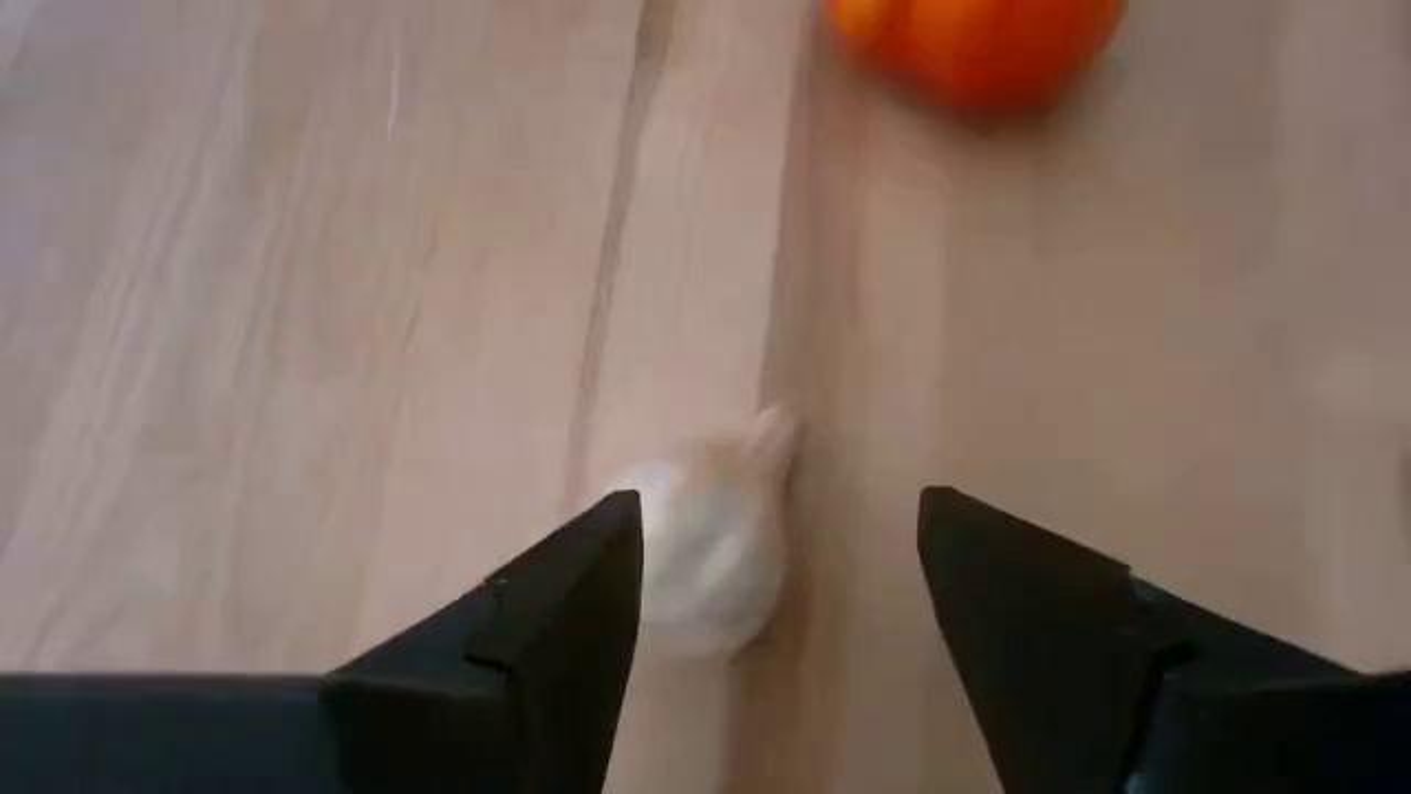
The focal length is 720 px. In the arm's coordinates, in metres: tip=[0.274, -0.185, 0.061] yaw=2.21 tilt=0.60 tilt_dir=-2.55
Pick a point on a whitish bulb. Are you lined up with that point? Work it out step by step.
Whitish bulb: pixel (713, 537)
Where the gripper would land if lowered straight down: (759, 540)
Offset right in the image ≈ -0.009 m
Offset up in the image ≈ 0.001 m
Image right, in the arm's axes = (cos(yaw), sin(yaw)) = (cos(2.21), sin(2.21)) = (-0.597, 0.803)
Image up, in the arm's axes = (-sin(yaw), cos(yaw)) = (-0.803, -0.597)
Move = offset right * image right + offset up * image up = -0.009 * (-0.597, 0.803) + 0.001 * (-0.803, -0.597) = (0.005, -0.008) m
Goal = tip + move = (0.274, -0.185) + (0.005, -0.008) = (0.279, -0.193) m
Length of the move = sqrt(0.005^2 + (-0.008)^2) = 0.009 m
Lined up (within 0.02 m)? 0.009 < 0.02, so yes
